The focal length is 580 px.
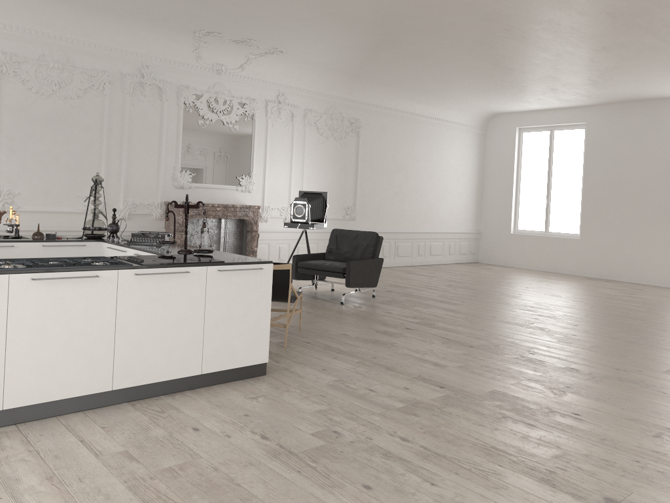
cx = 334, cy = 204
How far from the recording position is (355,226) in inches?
472

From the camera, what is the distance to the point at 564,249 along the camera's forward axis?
13.3 meters

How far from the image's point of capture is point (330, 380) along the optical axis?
4422 mm

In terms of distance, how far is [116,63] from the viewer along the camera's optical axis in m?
8.56

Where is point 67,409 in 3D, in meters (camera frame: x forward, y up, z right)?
(3.50, -1.23, -1.62)

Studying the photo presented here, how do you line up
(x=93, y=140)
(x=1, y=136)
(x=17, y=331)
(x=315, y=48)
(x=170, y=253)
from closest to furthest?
1. (x=17, y=331)
2. (x=170, y=253)
3. (x=1, y=136)
4. (x=93, y=140)
5. (x=315, y=48)

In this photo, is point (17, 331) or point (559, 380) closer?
point (17, 331)

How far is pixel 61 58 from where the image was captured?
803 centimetres

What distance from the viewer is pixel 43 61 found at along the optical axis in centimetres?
788

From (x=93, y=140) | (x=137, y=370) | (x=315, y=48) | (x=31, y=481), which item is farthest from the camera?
(x=315, y=48)

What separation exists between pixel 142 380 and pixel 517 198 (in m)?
12.1

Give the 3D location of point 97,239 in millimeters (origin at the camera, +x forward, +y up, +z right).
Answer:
(5626, -332, -2307)

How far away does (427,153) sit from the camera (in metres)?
13.5

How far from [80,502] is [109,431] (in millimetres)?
778

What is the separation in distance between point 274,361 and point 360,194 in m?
7.40

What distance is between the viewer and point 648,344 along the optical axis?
6289mm

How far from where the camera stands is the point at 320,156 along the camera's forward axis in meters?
11.3

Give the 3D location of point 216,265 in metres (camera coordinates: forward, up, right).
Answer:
(4.17, -0.43, -0.86)

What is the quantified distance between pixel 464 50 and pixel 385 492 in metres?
7.46

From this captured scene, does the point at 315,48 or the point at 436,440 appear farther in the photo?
the point at 315,48

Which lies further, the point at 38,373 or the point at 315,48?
the point at 315,48

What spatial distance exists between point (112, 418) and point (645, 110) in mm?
12110

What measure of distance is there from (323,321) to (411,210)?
694 cm
